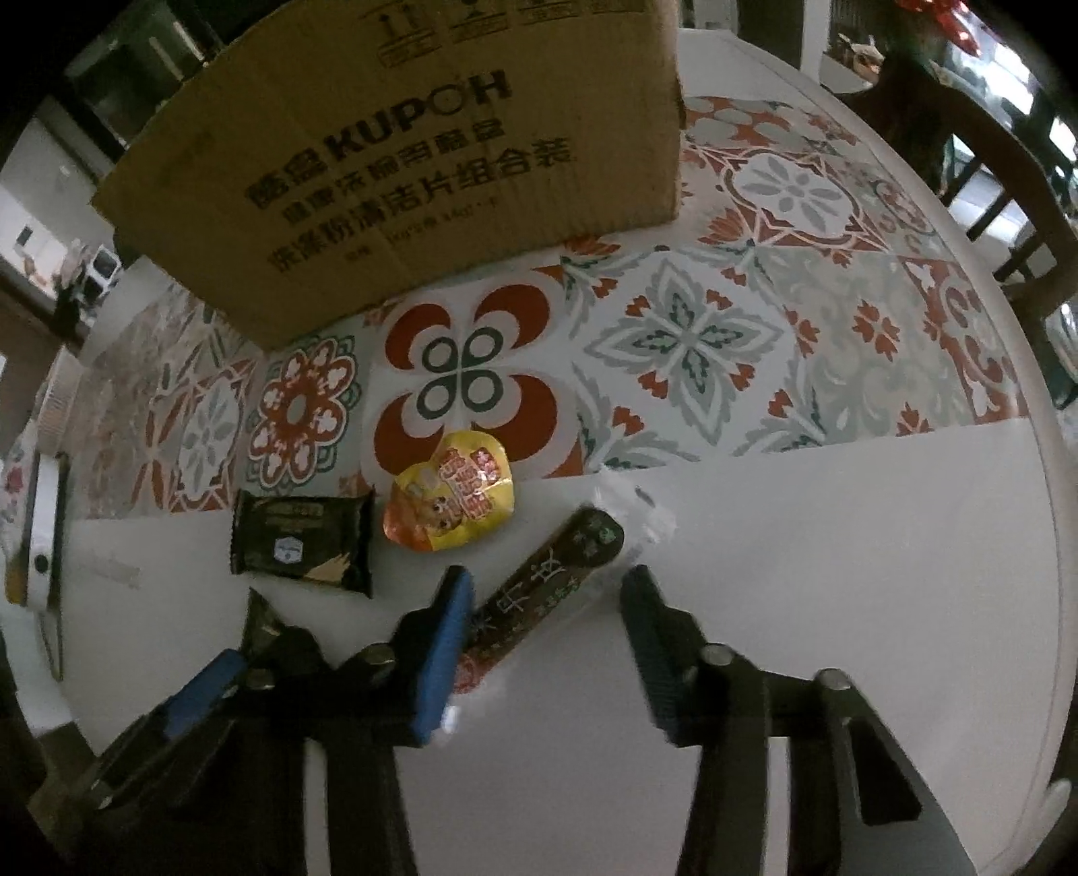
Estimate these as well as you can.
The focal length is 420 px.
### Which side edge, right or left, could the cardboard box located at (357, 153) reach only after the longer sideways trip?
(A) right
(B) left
(A)

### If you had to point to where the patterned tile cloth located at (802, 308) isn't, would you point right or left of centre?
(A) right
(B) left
(B)

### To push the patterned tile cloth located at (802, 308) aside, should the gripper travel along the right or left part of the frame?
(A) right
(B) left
(A)

